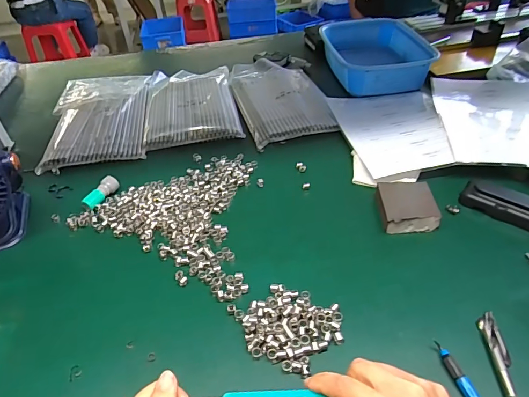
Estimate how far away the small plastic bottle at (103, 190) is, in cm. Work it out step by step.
Edge pixels: (87, 206), (115, 178)
True size ≈ 6.1 cm
Size in the image = √((115 - 87)² + (206 - 178)²) = 40 px
Focal length ≈ 380 px
Distance from the camera = focal length · true size / size in the image = 380 · 6.1 / 40 = 58.0 cm
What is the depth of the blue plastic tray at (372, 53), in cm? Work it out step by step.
Edge pixels: (327, 61), (438, 50)
True size ≈ 25.9 cm
Size in the image = √((438 - 327)² + (61 - 50)²) = 112 px
Distance from the camera = focal length · true size / size in the image = 380 · 25.9 / 112 = 87.9 cm
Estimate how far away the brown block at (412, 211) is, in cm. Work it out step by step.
Edge pixels: (378, 208), (439, 208)
True size ≈ 8.3 cm
Size in the image = 439 - 378 = 61 px
Distance from the camera = focal length · true size / size in the image = 380 · 8.3 / 61 = 51.7 cm
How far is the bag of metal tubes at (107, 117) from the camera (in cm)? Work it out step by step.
Edge pixels: (35, 172), (164, 75)
True size ≈ 32.7 cm
Size in the image = √((164 - 35)² + (172 - 75)²) = 161 px
Distance from the camera = focal length · true size / size in the image = 380 · 32.7 / 161 = 77.2 cm
